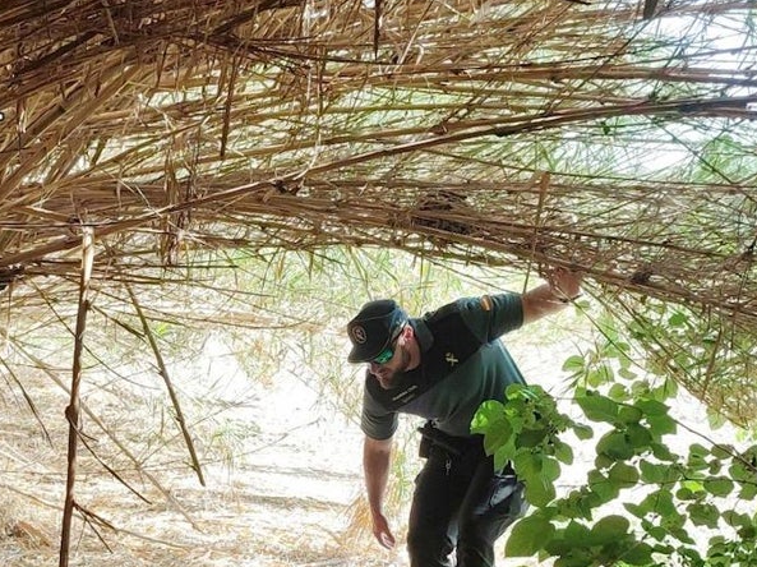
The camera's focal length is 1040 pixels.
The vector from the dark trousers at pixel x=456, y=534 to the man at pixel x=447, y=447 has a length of 0.4 m.
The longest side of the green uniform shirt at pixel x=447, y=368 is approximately 0.8 m.
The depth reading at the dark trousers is 4.5 m.
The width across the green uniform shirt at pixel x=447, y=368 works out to 0.4 m.
